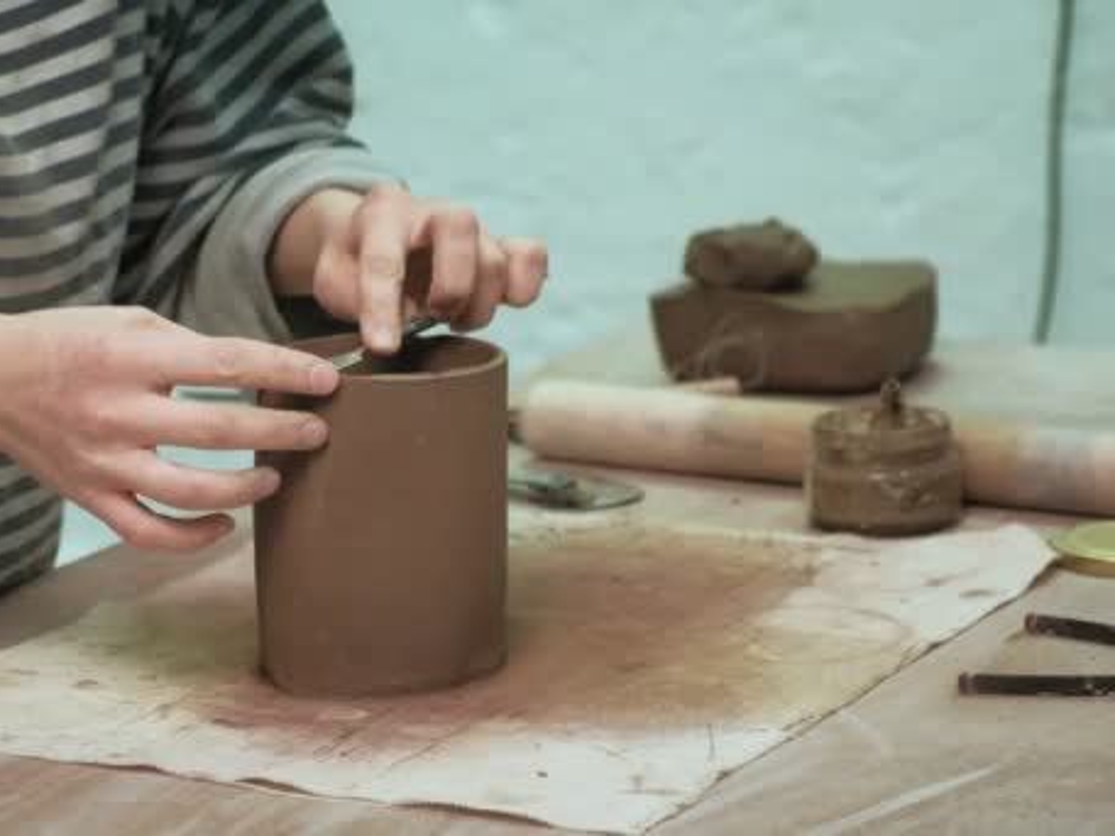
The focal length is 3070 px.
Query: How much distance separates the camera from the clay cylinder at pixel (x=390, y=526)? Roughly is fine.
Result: I'd say 5 ft.
